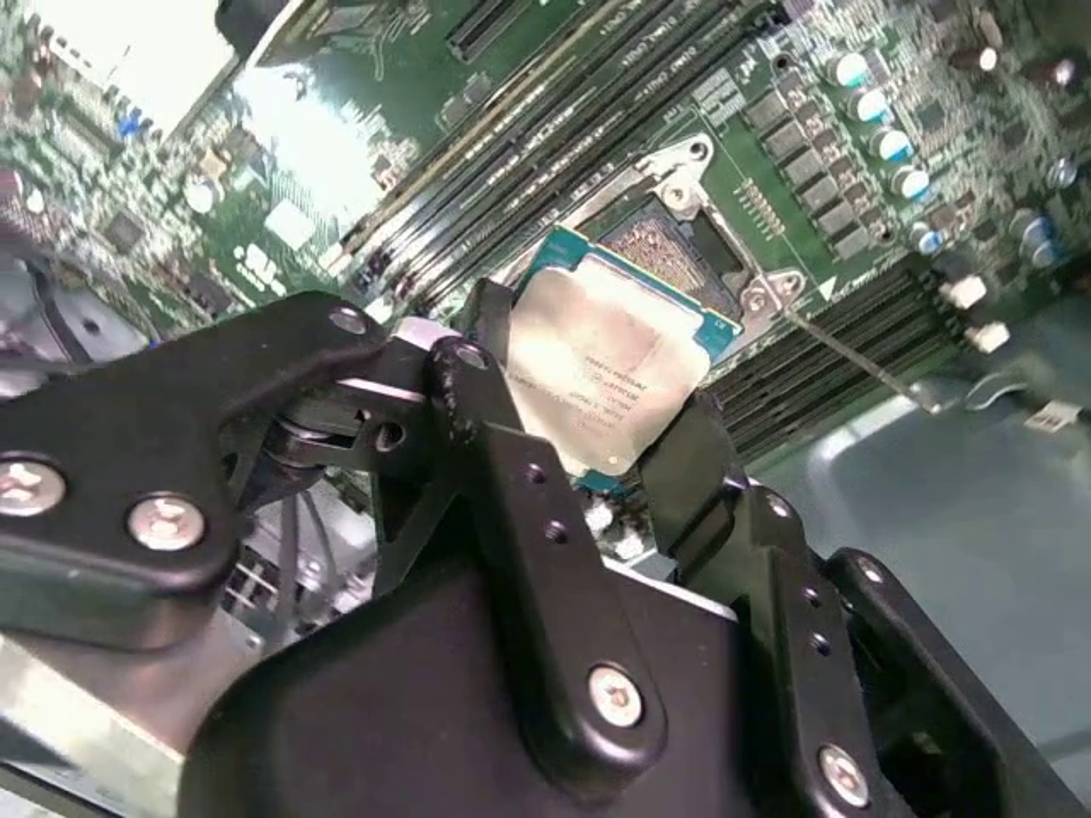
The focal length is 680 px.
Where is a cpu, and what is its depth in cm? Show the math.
Location: (597, 377)
Edge pixels: (511, 310), (680, 408)
Size in pixels = √((680 - 511)² + (408 - 310)²) = 195 px
Real size ≈ 4.2 cm
Distance from the camera = focal length · real size / size in pixels = 680 · 4.2 / 195 = 14.6 cm
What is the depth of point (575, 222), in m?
0.219
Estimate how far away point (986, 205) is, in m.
0.213
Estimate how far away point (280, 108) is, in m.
0.204
